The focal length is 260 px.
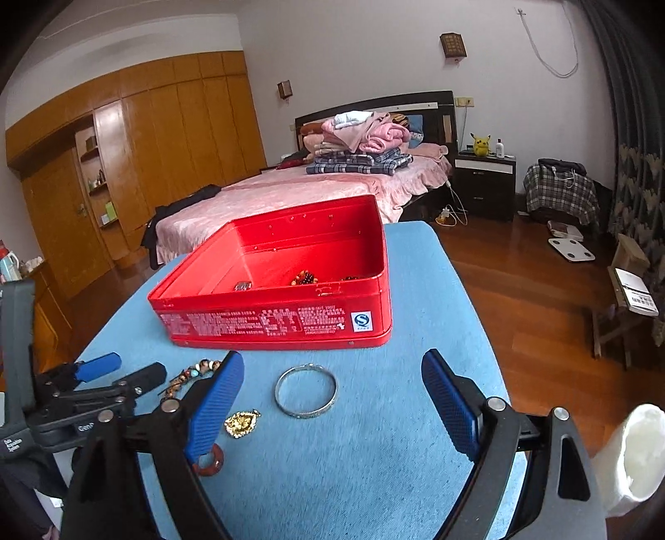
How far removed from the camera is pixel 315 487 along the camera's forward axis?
0.118m

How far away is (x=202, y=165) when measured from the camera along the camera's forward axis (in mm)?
2823

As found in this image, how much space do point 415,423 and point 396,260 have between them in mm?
225

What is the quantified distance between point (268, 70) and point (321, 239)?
12.078 feet

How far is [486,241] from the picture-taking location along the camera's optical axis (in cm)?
137.6

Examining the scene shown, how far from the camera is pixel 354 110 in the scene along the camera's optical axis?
7.268 feet

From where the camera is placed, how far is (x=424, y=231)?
399 mm

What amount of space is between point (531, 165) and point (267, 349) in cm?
215.0

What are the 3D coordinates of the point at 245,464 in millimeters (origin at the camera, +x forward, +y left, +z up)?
(134, 59, -123)

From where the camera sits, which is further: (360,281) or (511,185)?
(511,185)

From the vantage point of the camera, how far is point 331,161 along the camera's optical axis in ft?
4.596

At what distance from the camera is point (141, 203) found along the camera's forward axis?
7.654ft

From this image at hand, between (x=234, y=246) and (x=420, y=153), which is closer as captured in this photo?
(x=234, y=246)

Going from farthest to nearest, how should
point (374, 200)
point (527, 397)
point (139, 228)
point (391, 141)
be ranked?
point (139, 228), point (391, 141), point (527, 397), point (374, 200)

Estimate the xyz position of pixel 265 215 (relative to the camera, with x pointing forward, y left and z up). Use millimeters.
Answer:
(390, 107, 108)

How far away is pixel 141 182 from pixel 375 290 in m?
3.326

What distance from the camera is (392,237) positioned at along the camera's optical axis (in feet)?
1.301

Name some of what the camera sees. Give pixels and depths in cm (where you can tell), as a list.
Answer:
- brown bead bracelet (195,372)
- gold pendant (241,423): 15.9 cm
- bed (311,195): 98.6 cm
- red ring (210,460)
- open red tin box (275,323): 20.6 cm
- silver bangle (306,395)
